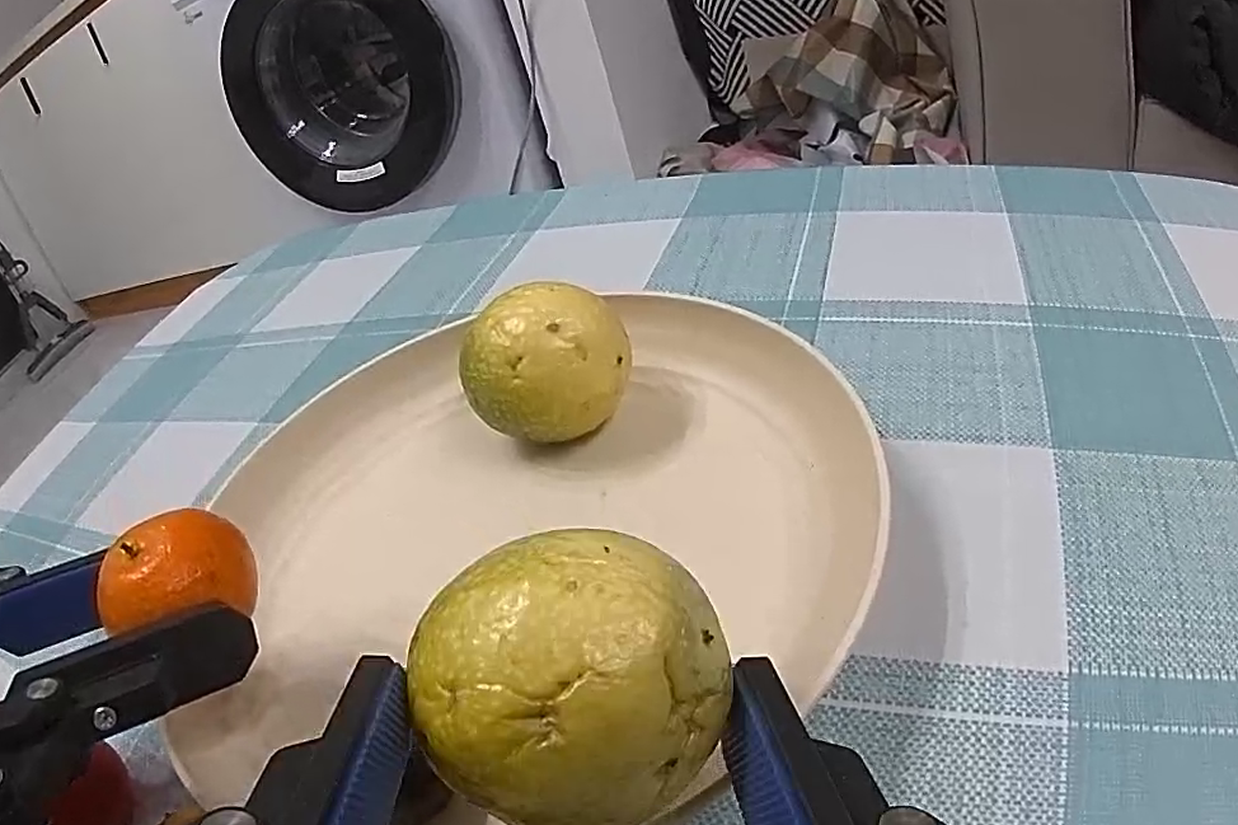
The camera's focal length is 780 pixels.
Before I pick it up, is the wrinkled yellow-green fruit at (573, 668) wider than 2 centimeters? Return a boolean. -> true
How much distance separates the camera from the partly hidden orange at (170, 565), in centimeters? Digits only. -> 15.6
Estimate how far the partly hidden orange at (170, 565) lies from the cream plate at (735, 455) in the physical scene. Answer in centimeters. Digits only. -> 14.7
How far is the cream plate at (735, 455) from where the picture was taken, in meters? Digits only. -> 0.212
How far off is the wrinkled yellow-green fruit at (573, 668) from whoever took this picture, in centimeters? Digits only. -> 9.8
